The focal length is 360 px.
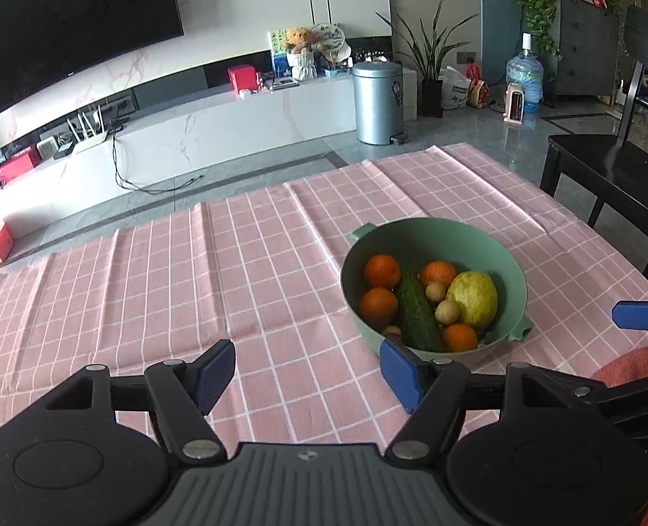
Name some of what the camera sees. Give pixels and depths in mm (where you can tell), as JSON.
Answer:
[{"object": "black chair", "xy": [616, 167]}, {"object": "yellow-green pear", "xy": [472, 298], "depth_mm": 350}, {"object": "cucumber", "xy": [418, 317], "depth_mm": 352}, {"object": "grey bin", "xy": [377, 102], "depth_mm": 1570}, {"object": "green bowl", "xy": [482, 254], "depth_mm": 397}, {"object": "orange-red cloth", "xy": [640, 367]}]

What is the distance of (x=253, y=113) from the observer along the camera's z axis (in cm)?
162.9

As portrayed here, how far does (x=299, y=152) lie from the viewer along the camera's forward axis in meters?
1.729

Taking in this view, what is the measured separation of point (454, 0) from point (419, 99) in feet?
2.671

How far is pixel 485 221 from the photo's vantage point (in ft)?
1.760

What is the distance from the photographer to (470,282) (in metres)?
0.359

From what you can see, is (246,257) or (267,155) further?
(267,155)

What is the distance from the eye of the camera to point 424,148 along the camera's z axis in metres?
1.666

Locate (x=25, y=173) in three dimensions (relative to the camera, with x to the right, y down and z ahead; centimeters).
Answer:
(-160.5, -48.4, 137.7)

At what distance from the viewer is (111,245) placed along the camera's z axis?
58.0 centimetres

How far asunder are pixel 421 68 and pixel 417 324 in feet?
6.638

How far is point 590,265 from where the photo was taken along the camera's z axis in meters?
0.437

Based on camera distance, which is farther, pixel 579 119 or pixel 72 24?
pixel 579 119

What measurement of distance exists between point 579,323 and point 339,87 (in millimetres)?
1675

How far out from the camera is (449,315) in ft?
1.139

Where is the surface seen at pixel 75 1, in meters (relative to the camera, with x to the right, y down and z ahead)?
(-1.143, -1.238, 1.012)

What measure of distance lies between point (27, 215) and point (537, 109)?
3.309 m
